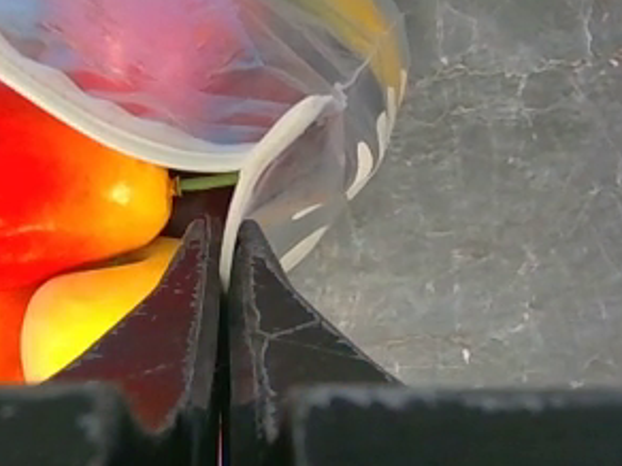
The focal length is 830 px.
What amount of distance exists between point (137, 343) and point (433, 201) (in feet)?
1.020

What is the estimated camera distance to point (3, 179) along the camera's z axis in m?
0.201

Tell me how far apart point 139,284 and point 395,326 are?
201 millimetres

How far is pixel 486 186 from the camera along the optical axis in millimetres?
393

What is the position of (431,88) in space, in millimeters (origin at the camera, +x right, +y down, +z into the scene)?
(55, -67, 386)

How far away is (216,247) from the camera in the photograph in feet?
0.427

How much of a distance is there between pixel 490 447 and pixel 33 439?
18mm

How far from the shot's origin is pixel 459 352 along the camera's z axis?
39.9cm

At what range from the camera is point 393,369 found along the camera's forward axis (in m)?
0.397

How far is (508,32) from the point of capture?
0.387 m

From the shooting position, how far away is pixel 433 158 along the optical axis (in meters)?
0.389

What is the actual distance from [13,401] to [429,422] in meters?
0.017

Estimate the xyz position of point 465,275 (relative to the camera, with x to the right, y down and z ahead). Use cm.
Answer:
(7.0, 1.9, 39.6)

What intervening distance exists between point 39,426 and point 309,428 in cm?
1.1

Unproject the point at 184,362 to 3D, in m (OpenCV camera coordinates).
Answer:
(-0.013, 0.013, 0.085)

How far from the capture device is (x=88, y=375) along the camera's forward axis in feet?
0.264

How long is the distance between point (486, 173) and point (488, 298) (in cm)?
5.8

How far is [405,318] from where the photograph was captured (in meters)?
0.395
